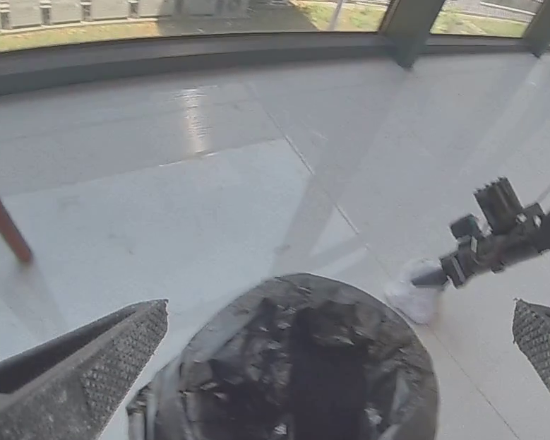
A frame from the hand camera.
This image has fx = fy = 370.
In terms of depth, which comes first from the camera: the point at <440, 90> or the point at <486, 354>?
(a) the point at <486, 354> (b) the point at <440, 90>
Answer: a
In terms of depth, which comes first from the camera: the point at <221, 129> or the point at <338, 42>?
(a) the point at <221, 129> (b) the point at <338, 42>
Answer: a
In terms of depth, which comes first from the camera: the point at <270, 128> or the point at <364, 346>?
(a) the point at <364, 346> (b) the point at <270, 128>
Answer: a
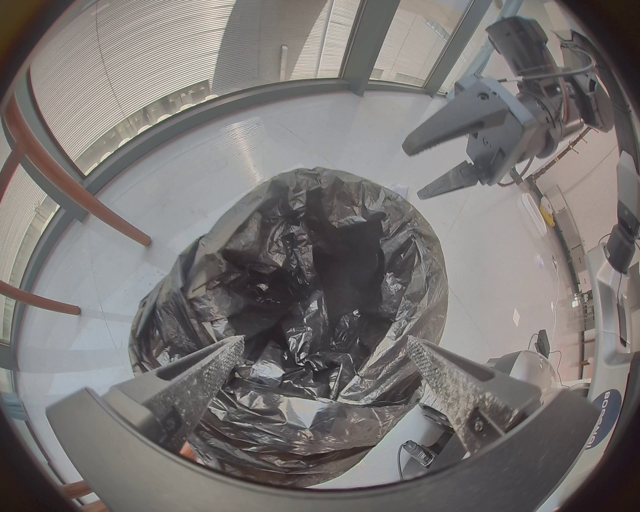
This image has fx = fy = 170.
In terms of depth, which comes first from the camera: the point at <223, 186> or the point at <413, 324>?
(a) the point at <223, 186> (b) the point at <413, 324>
Answer: b
In terms of depth, which comes first from the camera: the point at <434, 292> or the point at <424, 128>?
(a) the point at <424, 128> (b) the point at <434, 292>
Answer: a
In terms of depth, which comes first from the camera: the point at <296, 143> or the point at <436, 273>?
(a) the point at <436, 273> (b) the point at <296, 143>
Answer: a
